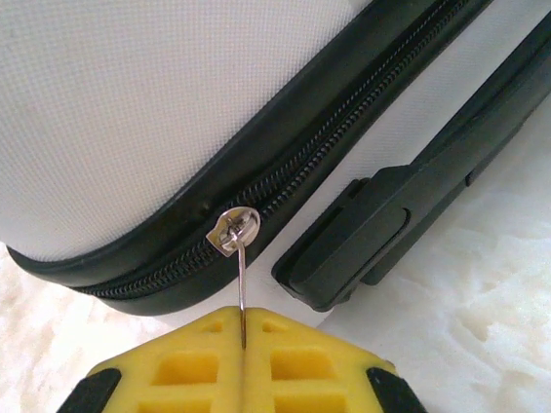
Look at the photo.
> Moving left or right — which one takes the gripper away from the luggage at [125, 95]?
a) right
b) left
a)
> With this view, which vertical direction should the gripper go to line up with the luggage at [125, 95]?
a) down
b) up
b)
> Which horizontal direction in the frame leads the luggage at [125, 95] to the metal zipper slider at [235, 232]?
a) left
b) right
b)
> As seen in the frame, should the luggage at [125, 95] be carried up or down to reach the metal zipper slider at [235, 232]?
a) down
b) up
a)
